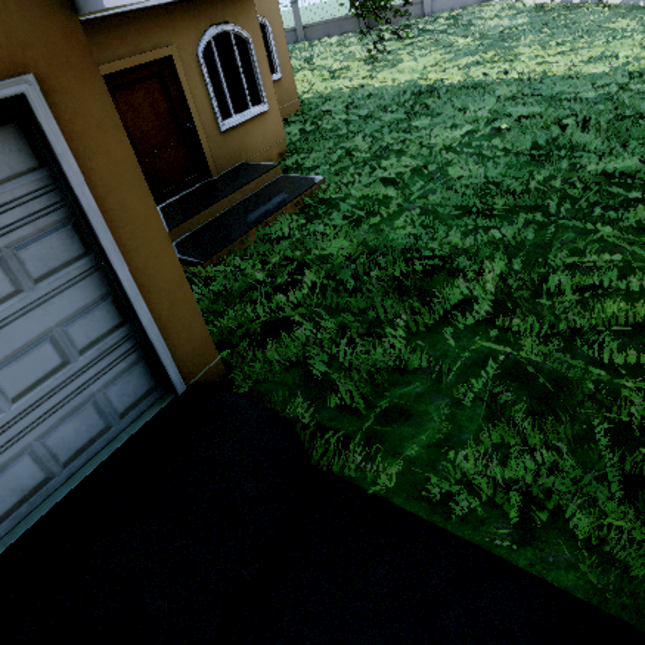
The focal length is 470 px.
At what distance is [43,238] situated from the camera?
3047mm

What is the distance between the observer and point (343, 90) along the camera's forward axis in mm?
14133

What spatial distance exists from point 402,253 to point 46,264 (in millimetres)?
4206

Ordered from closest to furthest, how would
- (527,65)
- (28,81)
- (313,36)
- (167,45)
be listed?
1. (28,81)
2. (167,45)
3. (527,65)
4. (313,36)

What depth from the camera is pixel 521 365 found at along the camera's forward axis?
4.22 meters

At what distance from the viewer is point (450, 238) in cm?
593

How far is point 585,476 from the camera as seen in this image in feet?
10.4

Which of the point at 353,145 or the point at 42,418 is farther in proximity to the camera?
the point at 353,145

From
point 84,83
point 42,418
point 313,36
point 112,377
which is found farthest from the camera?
point 313,36

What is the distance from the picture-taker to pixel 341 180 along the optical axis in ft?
26.5

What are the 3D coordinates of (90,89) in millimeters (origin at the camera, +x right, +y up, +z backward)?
(-1472, 1490, -2937)

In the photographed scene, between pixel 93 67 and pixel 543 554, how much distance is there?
164 inches

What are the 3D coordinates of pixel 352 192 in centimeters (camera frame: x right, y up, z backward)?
(49, 214, -758)

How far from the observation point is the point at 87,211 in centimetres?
309

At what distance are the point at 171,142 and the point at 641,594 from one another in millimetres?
8210

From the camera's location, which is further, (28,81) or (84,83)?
(84,83)

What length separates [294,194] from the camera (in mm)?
7815

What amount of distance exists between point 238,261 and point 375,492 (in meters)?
3.94

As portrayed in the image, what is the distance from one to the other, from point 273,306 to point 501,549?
328 cm

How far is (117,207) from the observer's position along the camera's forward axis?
3.28 metres

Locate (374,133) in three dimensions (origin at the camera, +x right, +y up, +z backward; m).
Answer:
(1.15, 4.19, -10.15)

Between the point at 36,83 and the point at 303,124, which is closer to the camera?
the point at 36,83

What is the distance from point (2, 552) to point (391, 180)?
706 centimetres
